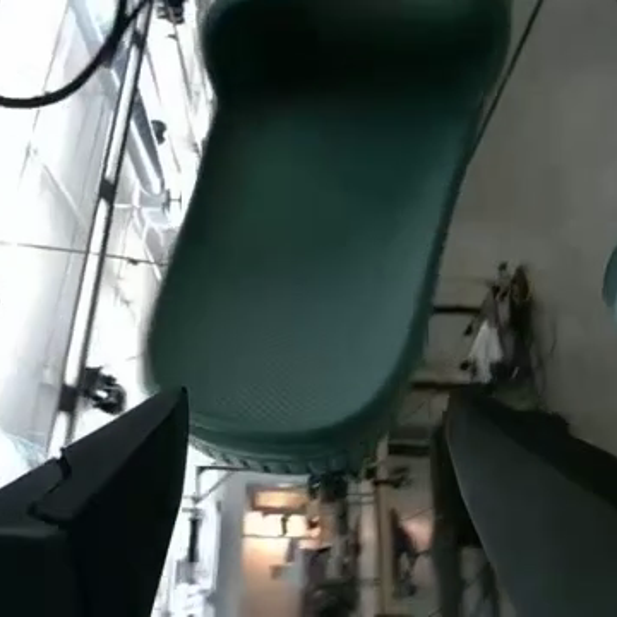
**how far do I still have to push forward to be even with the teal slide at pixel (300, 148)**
0.100 meters more.

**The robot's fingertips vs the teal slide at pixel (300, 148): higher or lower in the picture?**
In the picture, the robot's fingertips appear lower than the teal slide at pixel (300, 148).

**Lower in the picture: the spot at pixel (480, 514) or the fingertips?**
In the picture, the spot at pixel (480, 514) appears lower than the fingertips.

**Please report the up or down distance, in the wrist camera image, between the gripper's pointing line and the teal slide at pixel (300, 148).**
Move 0.044 meters up.

